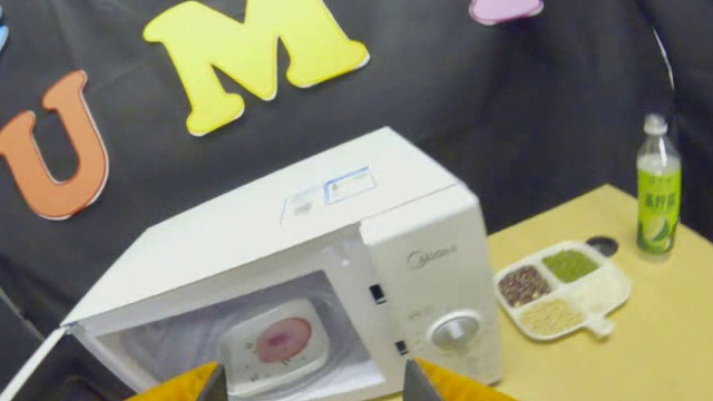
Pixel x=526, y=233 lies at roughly fifty-eight centimetres from the camera.
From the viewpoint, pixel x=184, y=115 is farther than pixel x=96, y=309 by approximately thirty centimetres.
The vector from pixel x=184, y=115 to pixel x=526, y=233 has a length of sixty-five centimetres.
